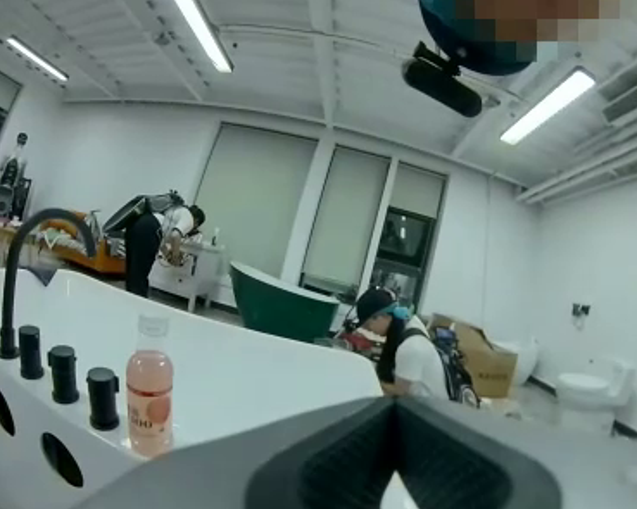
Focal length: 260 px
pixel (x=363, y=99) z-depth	2.805 meters.
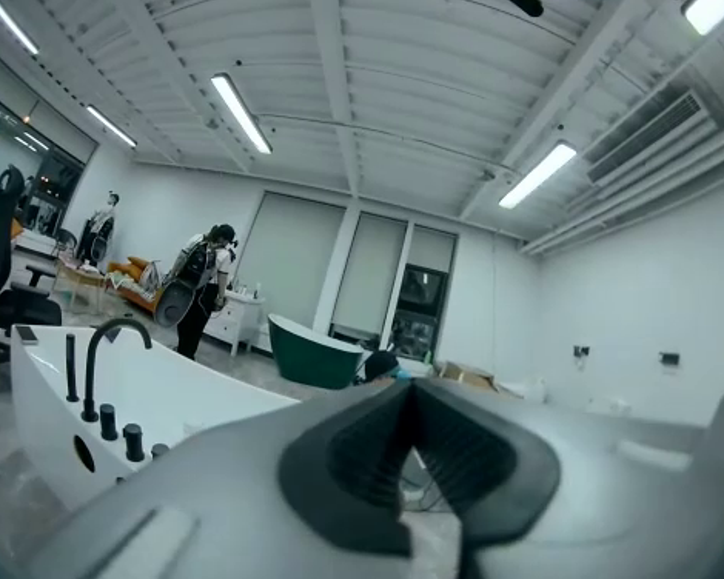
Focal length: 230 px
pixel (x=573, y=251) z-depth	2.390 meters.
